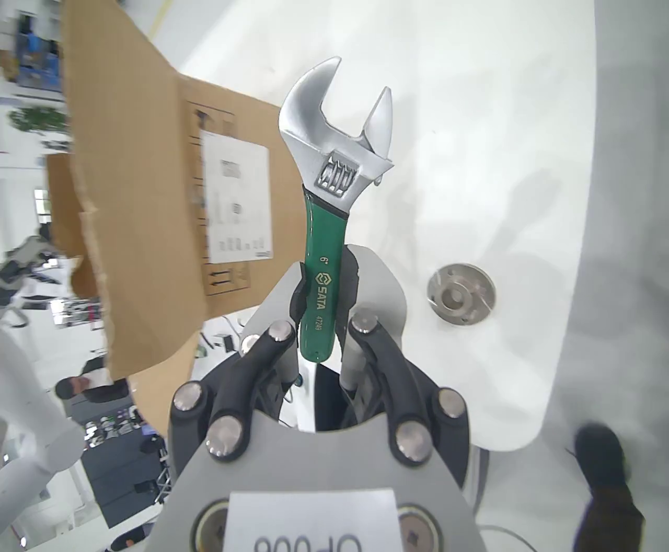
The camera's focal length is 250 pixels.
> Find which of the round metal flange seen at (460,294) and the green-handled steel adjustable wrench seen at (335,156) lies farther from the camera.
the round metal flange
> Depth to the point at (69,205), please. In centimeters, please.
Looks like 36.3 centimeters.
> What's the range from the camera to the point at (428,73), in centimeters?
Roughly 21.1 centimeters from the viewpoint.
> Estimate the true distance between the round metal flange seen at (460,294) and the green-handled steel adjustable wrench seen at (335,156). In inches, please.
roughly 6.4 inches
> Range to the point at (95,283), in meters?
Around 0.393 meters.
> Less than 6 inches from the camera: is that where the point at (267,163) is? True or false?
False
